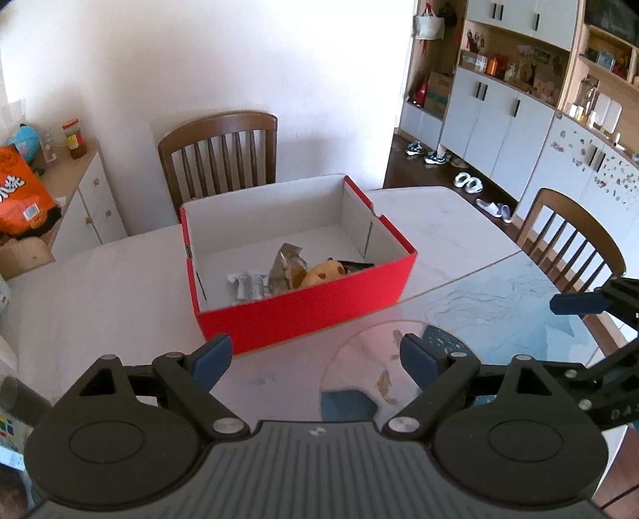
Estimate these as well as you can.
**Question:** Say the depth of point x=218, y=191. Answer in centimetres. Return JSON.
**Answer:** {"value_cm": 110.3}

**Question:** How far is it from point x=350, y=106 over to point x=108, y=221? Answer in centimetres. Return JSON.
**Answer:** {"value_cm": 105.8}

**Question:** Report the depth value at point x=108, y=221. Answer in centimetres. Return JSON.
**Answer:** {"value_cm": 86.6}

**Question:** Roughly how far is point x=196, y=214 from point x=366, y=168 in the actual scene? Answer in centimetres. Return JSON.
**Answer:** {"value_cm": 115.5}

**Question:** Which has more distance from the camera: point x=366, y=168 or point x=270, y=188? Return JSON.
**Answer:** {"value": "point x=366, y=168"}

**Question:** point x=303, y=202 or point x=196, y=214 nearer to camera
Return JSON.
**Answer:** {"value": "point x=196, y=214"}

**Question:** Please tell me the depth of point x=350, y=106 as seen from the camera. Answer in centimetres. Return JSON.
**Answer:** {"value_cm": 114.3}

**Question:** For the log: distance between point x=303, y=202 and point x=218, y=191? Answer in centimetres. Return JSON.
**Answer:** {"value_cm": 73.2}

